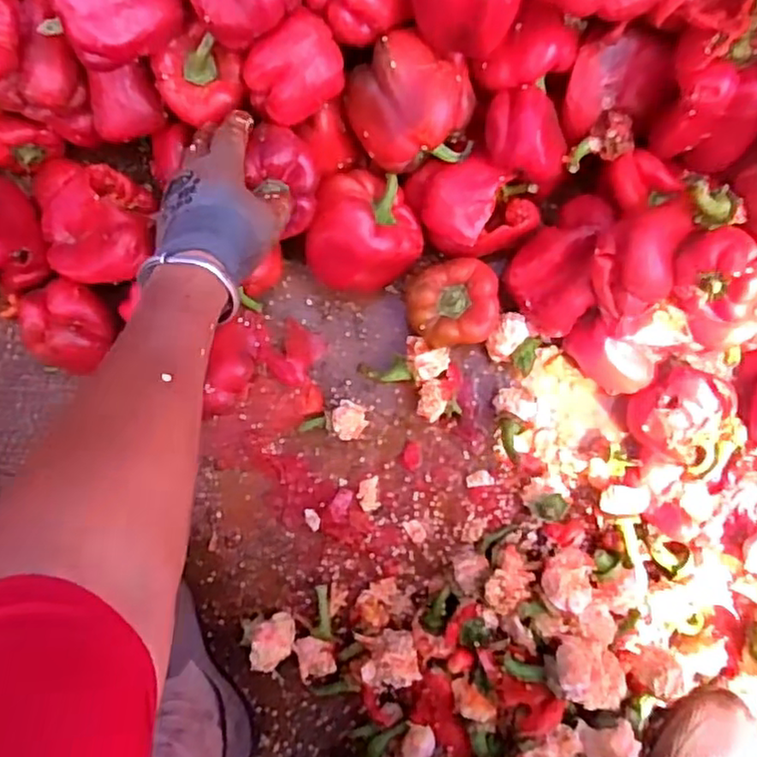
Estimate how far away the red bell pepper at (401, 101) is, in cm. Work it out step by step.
Opposite edges: (405, 30), (405, 172)
True span ≈ 11.1 cm
Span in the image = 172 - 30 = 142 px
Focal length ≈ 650 px
Distance from the camera = focal length * true span / span in the image = 650 * 11.1 / 142 = 50.8 cm
